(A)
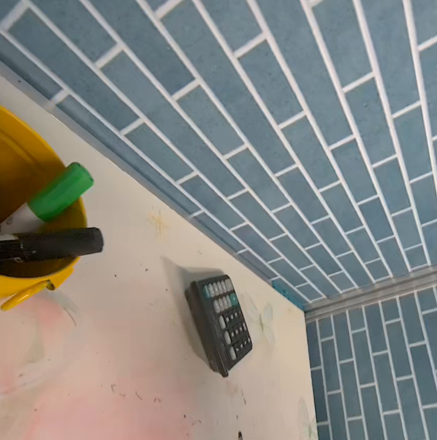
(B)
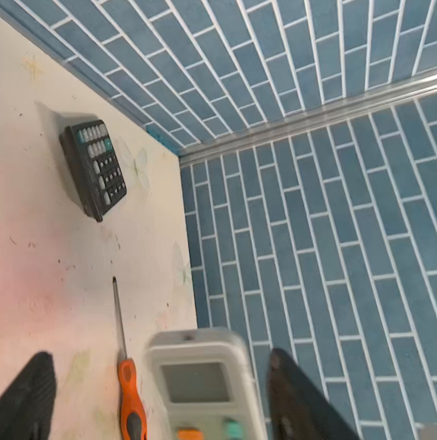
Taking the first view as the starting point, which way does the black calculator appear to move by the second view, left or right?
Left.
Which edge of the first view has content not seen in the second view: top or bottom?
Top.
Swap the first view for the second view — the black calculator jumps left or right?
Left.
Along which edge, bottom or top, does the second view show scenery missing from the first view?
Bottom.
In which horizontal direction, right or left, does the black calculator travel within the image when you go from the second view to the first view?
Right.
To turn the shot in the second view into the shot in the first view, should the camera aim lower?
No.
